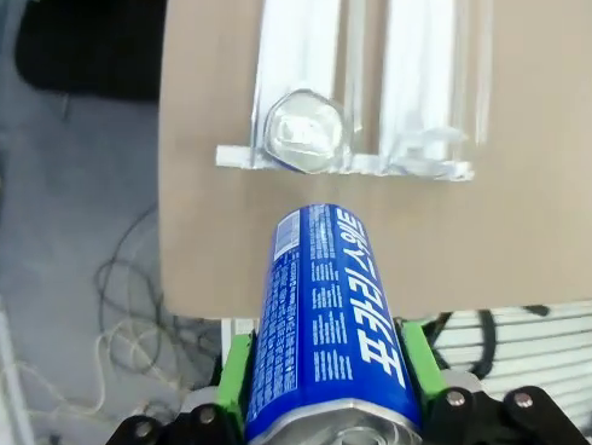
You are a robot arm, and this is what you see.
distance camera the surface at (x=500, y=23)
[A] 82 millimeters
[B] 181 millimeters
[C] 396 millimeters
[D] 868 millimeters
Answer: C
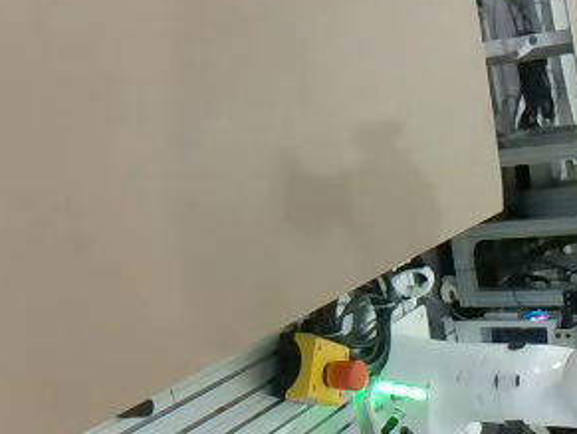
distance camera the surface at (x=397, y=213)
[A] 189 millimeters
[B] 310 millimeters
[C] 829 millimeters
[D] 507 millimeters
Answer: C
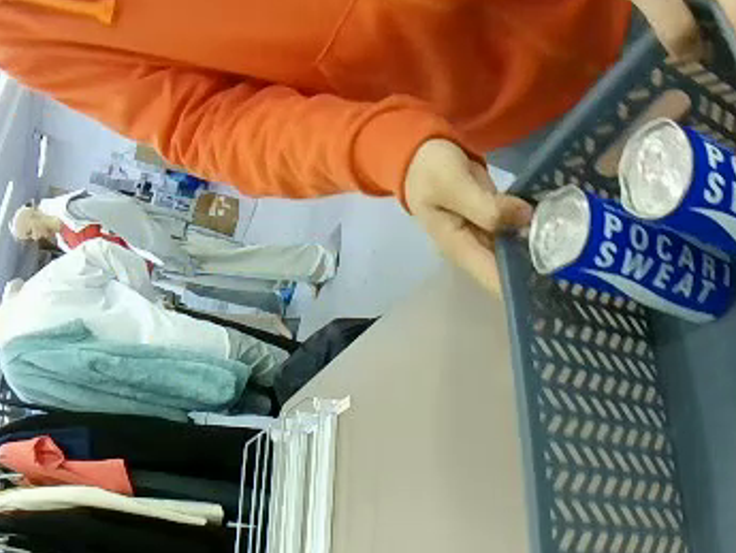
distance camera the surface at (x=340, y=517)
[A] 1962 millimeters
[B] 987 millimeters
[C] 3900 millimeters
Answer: B
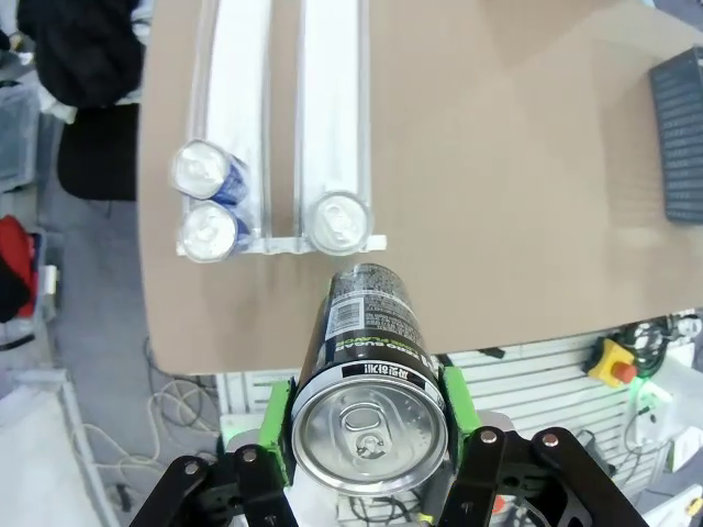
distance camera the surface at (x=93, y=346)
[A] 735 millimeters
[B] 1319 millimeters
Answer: B
